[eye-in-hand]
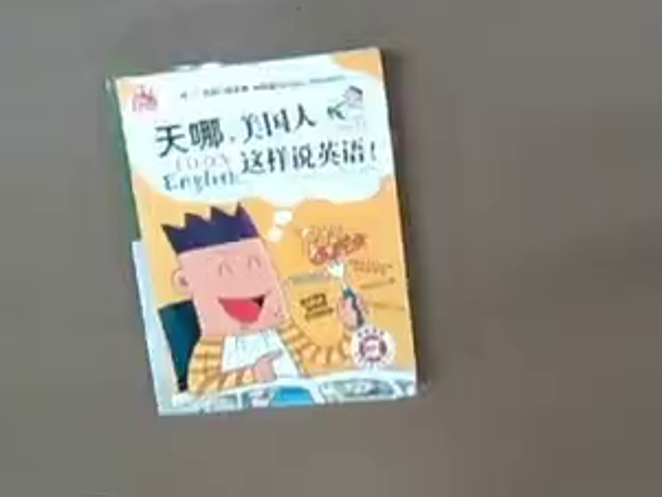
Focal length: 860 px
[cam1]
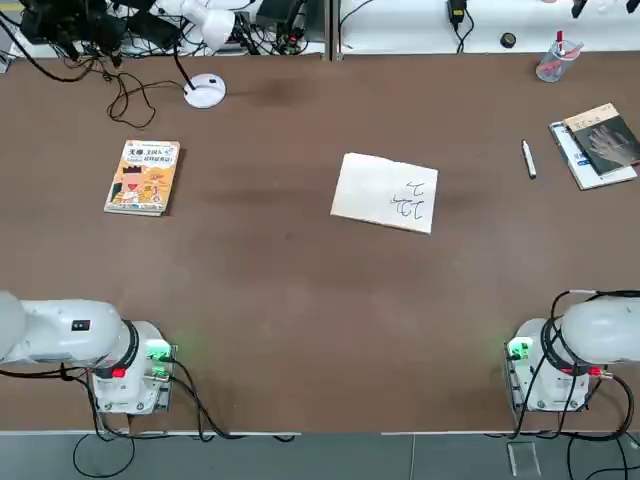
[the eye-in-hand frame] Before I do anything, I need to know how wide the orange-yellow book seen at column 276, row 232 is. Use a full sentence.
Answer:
The orange-yellow book seen at column 276, row 232 is approximately 184 mm in width.
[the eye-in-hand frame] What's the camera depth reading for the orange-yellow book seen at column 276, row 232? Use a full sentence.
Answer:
The orange-yellow book seen at column 276, row 232 appears at a camera distance of 575 mm.
